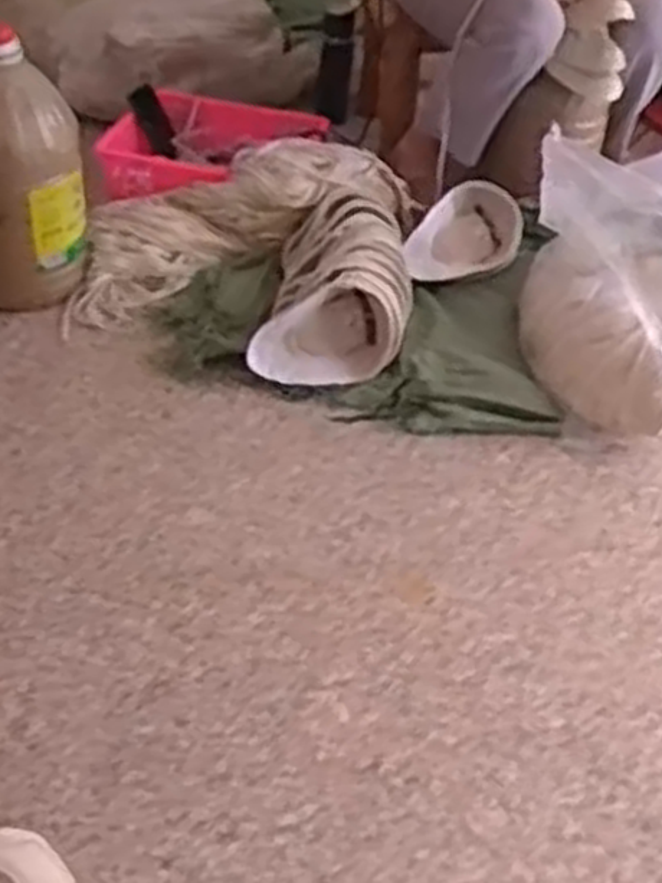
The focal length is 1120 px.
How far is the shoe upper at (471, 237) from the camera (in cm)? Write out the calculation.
Edges: (403, 245), (521, 245)
Actual span ≈ 18.0 cm
Span in pixels = 521 − 403 = 118 px
Depth = focal length × actual span / span in pixels = 1120 × 18.0 / 118 = 170.8 cm
